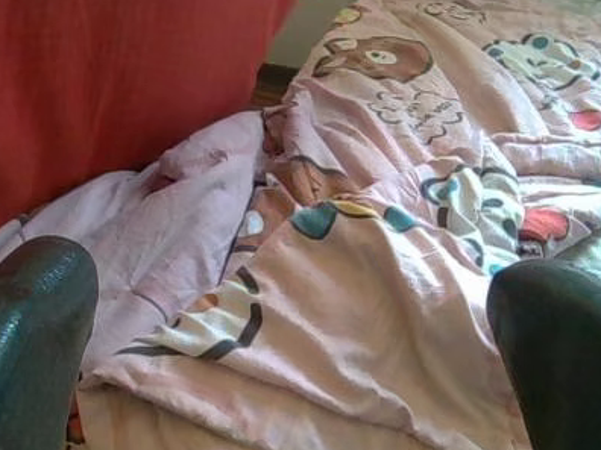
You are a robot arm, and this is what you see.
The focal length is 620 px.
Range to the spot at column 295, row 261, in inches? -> 20.1 inches
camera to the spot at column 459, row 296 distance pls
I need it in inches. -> 18.7 inches
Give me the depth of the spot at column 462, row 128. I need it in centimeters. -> 85.8 centimeters
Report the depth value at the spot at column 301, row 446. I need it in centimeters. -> 42.5 centimeters
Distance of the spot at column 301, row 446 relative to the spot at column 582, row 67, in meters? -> 0.933 meters
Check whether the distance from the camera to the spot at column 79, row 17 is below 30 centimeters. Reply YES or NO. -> NO
